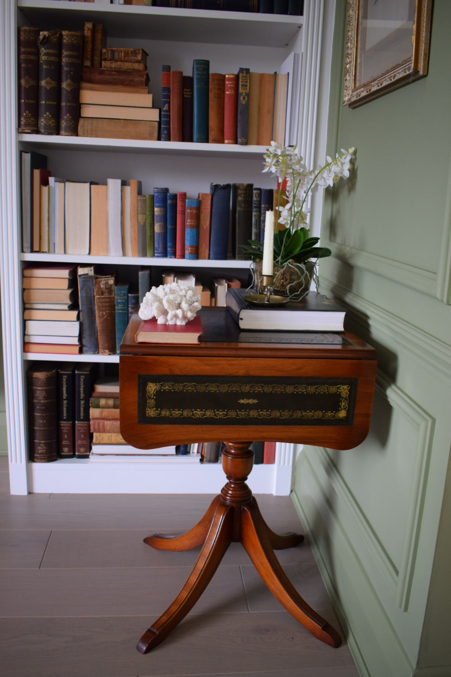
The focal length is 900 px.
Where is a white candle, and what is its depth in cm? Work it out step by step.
Location: (268, 245)
Opposite edges: (267, 274), (269, 211)
Apparent size = sqrt((269 - 267)^2 + (274 - 211)^2) = 63 px
Physical size: about 13.5 cm
Depth = focal length * physical size / apparent size = 900 * 13.5 / 63 = 192.9 cm
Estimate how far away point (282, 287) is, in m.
2.065
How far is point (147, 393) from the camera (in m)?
1.856
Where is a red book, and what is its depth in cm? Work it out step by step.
Location: (176, 105)
Opposite edges: (176, 70), (176, 140)
Apparent size = 140 - 70 = 70 px
Physical size: about 18.5 cm
Depth = focal length * physical size / apparent size = 900 * 18.5 / 70 = 237.9 cm
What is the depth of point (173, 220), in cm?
246.8
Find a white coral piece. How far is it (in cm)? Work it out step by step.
Location: (170, 304)
Opposite edges: (139, 308), (199, 301)
Apparent size = sqrt((199 - 139)^2 + (308 - 301)^2) = 60 px
Physical size: about 12.9 cm
Depth = focal length * physical size / apparent size = 900 * 12.9 / 60 = 193.5 cm
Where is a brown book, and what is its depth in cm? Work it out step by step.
Location: (27, 78)
Opposite edges: (27, 26), (28, 133)
Apparent size = sqrt((28 - 27)^2 + (133 - 26)^2) = 107 px
Physical size: about 27.7 cm
Depth = focal length * physical size / apparent size = 900 * 27.7 / 107 = 233.0 cm
